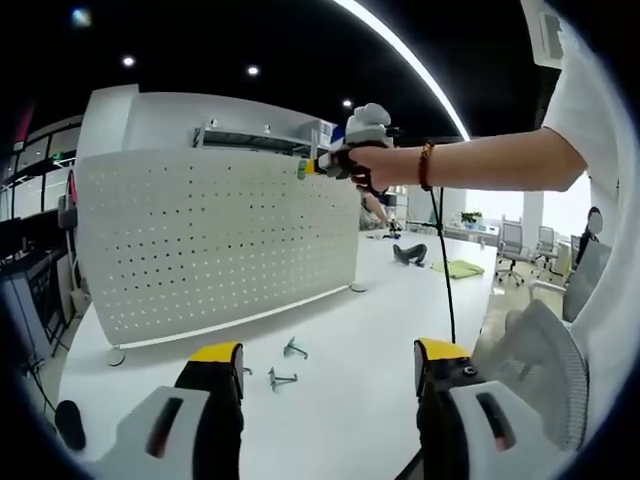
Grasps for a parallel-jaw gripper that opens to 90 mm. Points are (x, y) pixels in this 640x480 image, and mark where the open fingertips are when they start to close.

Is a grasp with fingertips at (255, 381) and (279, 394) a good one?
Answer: No

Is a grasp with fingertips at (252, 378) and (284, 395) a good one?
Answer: No

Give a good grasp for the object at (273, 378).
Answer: [[263, 380], [293, 376]]

